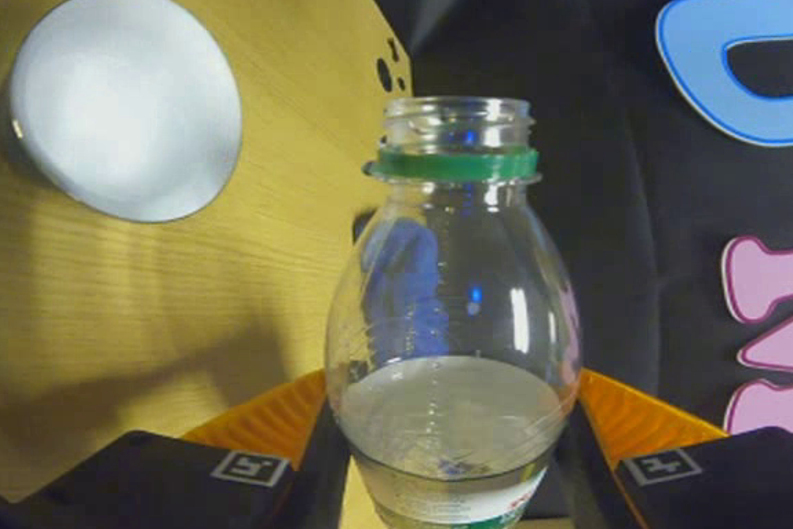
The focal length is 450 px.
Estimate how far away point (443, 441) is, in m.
0.09
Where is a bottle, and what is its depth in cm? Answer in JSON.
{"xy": [452, 321], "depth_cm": 9.1}
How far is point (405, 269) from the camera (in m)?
0.09
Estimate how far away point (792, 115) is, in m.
0.39
